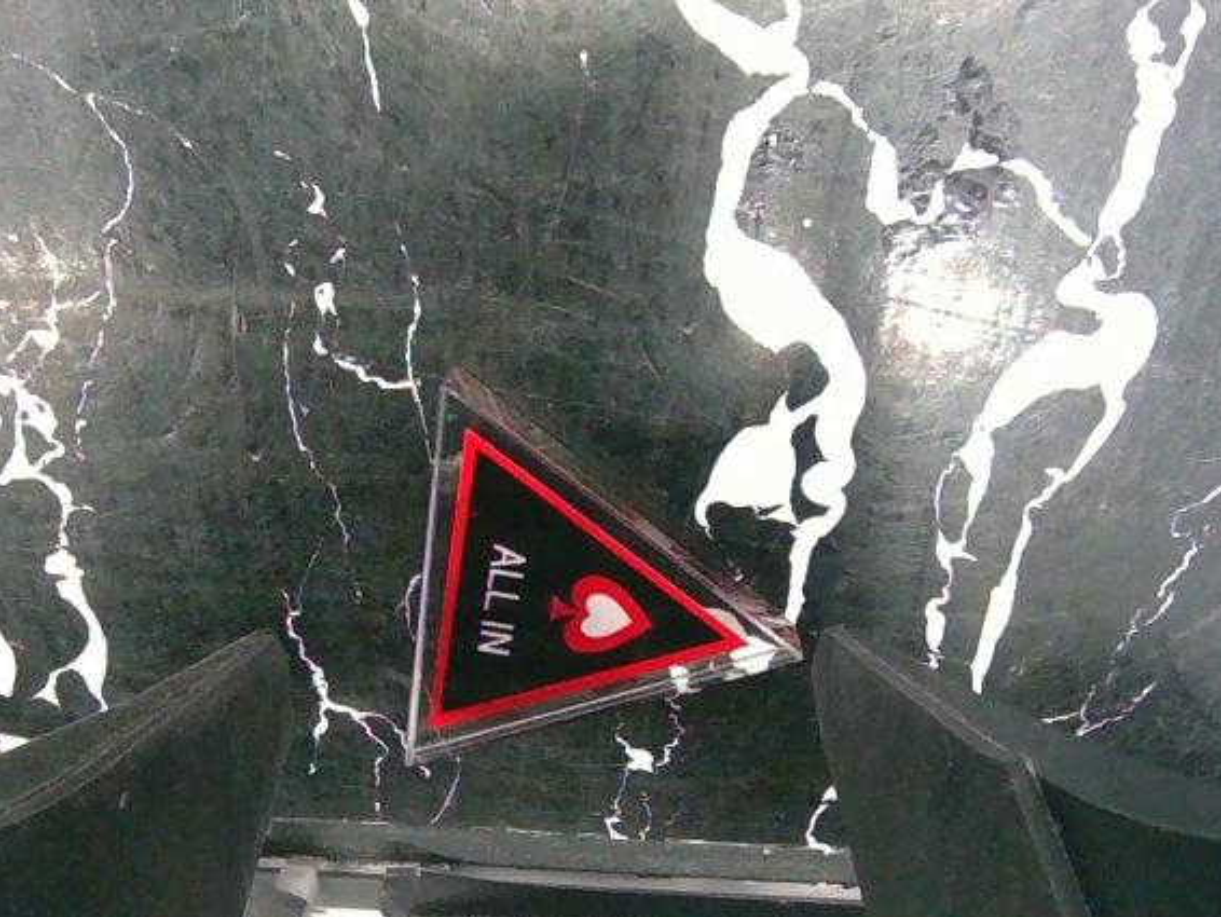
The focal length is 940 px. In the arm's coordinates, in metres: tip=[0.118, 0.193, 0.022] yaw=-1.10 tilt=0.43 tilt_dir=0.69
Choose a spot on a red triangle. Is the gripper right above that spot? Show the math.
Red triangle: at (695, 646)
Spot straight below the gripper: (519, 629)
Gap right in the image ≈ 0.028 m
Gap up in the image ≈ -0.002 m
Image right, in the arm's axes = (cos(yaw), sin(yaw)) = (cos(-1.10), sin(-1.10)) = (0.454, -0.891)
Image up, in the arm's axes = (-sin(yaw), cos(yaw)) = (0.891, 0.454)
Move = gap right × image right + gap up × image up = 0.028 × (0.454, -0.891) + (-0.002) × (0.891, 0.454) = (0.011, -0.026) m
Goal = tip + move = (0.118, 0.193) + (0.011, -0.026) = (0.129, 0.167) m
Distance to move = √(0.011² + (-0.026)²) = 0.028 m
Lined up (within 0.02 m)? 0.028 ≥ 0.02, so no
